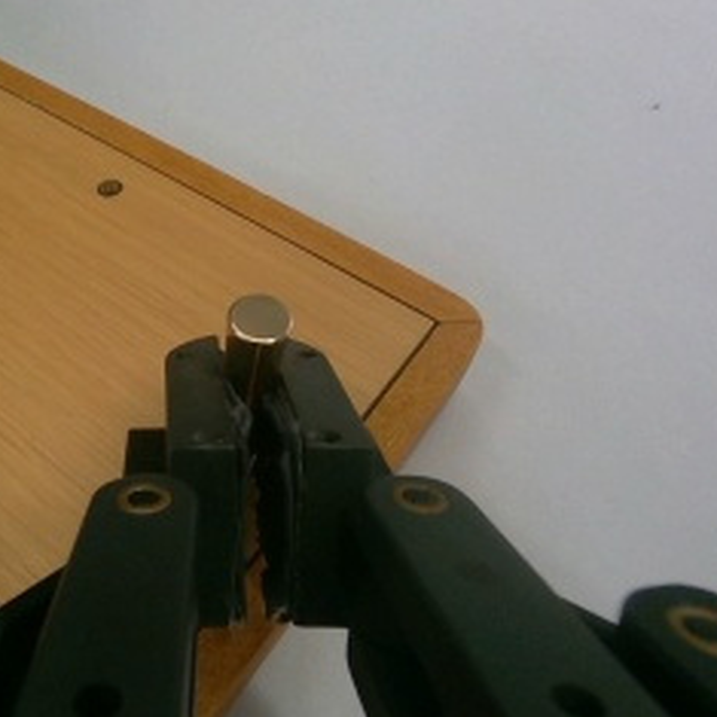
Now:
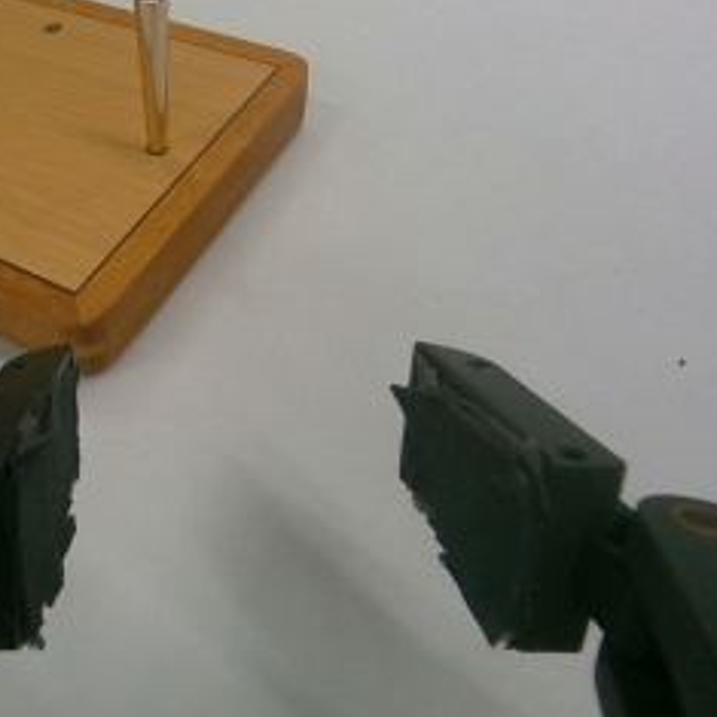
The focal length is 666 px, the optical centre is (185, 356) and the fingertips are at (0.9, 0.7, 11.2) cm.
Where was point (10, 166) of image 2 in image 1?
[1, 462]
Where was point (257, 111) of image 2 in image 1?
[400, 408]
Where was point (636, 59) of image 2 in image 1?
out of view
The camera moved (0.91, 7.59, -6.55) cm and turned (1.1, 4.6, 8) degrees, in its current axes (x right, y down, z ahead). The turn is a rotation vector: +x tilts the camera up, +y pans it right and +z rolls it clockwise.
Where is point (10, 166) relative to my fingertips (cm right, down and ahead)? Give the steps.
Match in image 1: (1, 462)
Lens distortion: small
Corrected for the turn = (1, 462) rotated by (-1.1, -4.6, -8) degrees = (-40, 507)
Parallax in y = 507 - 166 = 341 px
Pixels from centre = 507 - 356 = 151 px
Depth = (focal length · move down - pixels from centre · move ahead) / parallax = (666 · 7.59 - 151 · (-6.55)) / 341 = (5054.94 - (-989.05)) / 341 = 6043.99 / 341 = 17.7 cm
Right of the camera = (x - centre x) · depth / focal length = (10 - 185) · 17.7 / 666 = -4.7 cm
Down from the camera = (y - centre y) · depth / focal length = (166 - 356) · 17.7 / 666 = -5.0 cm
From the fingertips = (right, down, depth) - fingertips = (-4.7, -5.0, 17.7) - (0.9, 0.7, 11.2) = (-5.6, -5.7, 6.5) cm
Would the fingertips close on that exact spot? no
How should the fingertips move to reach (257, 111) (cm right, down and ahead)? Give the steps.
Match in image 1: (400, 408)
Lens distortion: small
Corrected for the turn = (400, 408) rotated by (-1.1, -4.6, -8) degrees = (349, 393)
Parallax in y = 393 - 111 = 282 px
Pixels from centre = 393 - 356 = 37 px
Depth = (focal length · move down - pixels from centre · move ahead) / parallax = (666 · 7.59 - 37 · (-6.55)) / 282 = (5054.94 - (-242.35)) / 282 = 5297.29 / 282 = 18.8 cm
Right of the camera = (x - centre x) · depth / focal length = (257 - 185) · 18.8 / 666 = 2.0 cm
Down from the camera = (y - centre y) · depth / focal length = (111 - 356) · 18.8 / 666 = -6.9 cm
From the fingertips = (right, down, depth) - fingertips = (2.0, -6.9, 18.8) - (0.9, 0.7, 11.2) = (1.1, -7.6, 7.6) cm
Would the fingertips close on that exact spot? no
